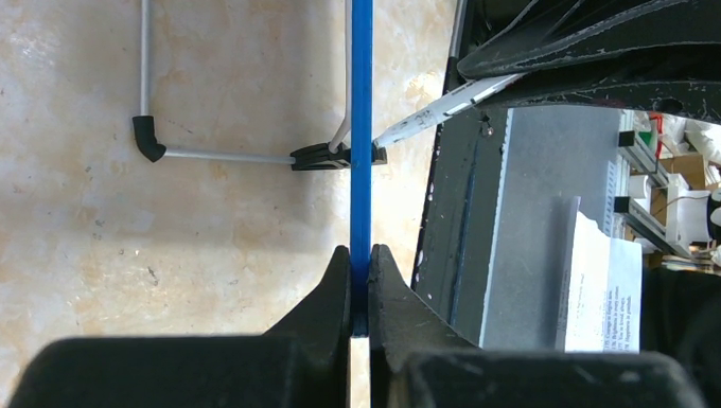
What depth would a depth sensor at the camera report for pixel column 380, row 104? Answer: approx. 39.3cm
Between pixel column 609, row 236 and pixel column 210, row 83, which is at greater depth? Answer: pixel column 609, row 236
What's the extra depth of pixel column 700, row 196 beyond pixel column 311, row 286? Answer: approx. 66.5cm
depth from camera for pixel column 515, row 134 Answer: approx. 55.6cm
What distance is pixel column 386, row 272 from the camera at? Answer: approx. 12.2cm
